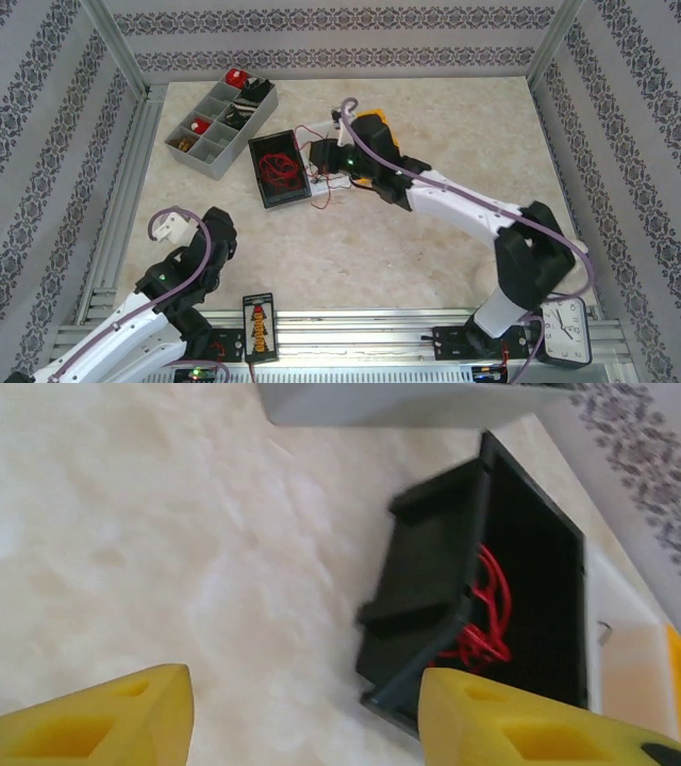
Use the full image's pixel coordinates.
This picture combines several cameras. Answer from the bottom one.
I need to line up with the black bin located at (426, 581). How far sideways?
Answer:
It's 6.7 cm right.
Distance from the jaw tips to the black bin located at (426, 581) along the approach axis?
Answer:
About 16.6 cm along the axis.
